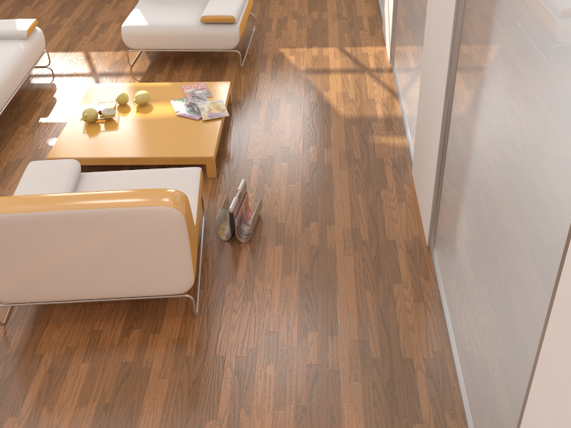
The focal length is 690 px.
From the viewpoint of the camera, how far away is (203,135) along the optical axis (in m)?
4.23

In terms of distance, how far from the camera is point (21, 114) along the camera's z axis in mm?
4844

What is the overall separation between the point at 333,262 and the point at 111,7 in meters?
4.27

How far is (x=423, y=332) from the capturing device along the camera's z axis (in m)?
3.07

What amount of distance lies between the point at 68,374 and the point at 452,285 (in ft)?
5.51

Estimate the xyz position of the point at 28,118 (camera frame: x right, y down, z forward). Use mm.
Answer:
(-1798, -666, 4795)

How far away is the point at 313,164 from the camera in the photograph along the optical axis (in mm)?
4209

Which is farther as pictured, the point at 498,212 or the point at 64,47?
the point at 64,47

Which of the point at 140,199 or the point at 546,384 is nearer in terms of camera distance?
the point at 546,384

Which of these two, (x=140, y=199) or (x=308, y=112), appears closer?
(x=140, y=199)

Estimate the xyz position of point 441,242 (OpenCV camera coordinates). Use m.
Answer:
(0.73, 0.13, 3.25)

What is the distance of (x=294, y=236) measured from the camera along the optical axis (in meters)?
3.64

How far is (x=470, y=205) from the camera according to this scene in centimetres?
262

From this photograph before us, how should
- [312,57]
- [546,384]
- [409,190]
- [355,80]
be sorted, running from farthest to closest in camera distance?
1. [312,57]
2. [355,80]
3. [409,190]
4. [546,384]

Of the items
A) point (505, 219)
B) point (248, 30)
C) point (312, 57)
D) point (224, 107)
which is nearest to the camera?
point (505, 219)

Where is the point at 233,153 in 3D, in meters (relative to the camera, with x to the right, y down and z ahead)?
(-0.33, -0.38, 4.34)

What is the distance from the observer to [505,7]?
2.12 meters

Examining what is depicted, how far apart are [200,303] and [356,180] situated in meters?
1.30

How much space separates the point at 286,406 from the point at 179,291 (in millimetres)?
694

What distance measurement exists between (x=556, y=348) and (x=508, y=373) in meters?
0.51

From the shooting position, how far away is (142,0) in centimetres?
563

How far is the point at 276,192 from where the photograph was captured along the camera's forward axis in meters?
3.98

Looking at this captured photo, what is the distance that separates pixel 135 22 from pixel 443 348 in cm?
355
